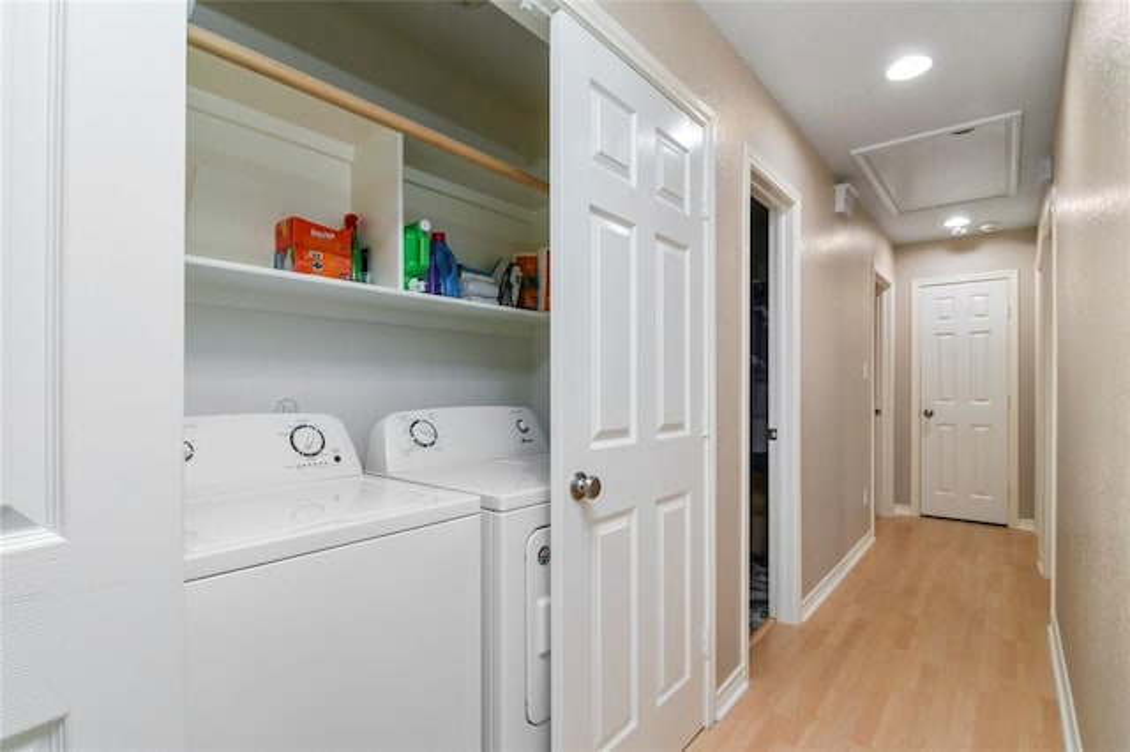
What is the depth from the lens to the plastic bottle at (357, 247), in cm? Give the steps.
Edge pixels: (353, 213), (362, 282)
Real span across the line of sight ≈ 19.9 cm
Apparent span = sqrt((362 - 353)^2 + (282 - 213)^2) = 70 px
Focal length ≈ 570 px
Distance from the camera = focal length * real span / apparent span = 570 * 19.9 / 70 = 162.0 cm
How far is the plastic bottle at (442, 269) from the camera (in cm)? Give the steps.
Edge pixels: (443, 232), (443, 296)
Real span across the line of sight ≈ 19.4 cm
Apparent span = 296 - 232 = 64 px
Distance from the camera = focal length * real span / apparent span = 570 * 19.4 / 64 = 172.8 cm
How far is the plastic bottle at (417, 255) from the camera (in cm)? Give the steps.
Edge pixels: (421, 219), (421, 291)
Real span across the line of sight ≈ 21.2 cm
Apparent span = 291 - 219 = 72 px
Distance from the camera = focal length * real span / apparent span = 570 * 21.2 / 72 = 167.8 cm
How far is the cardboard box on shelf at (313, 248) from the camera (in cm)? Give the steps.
Edge pixels: (274, 240), (352, 253)
Real span across the line of sight ≈ 20.4 cm
Apparent span = sqrt((352 - 274)^2 + (253 - 240)^2) = 79 px
Distance from the camera = focal length * real span / apparent span = 570 * 20.4 / 79 = 147.2 cm
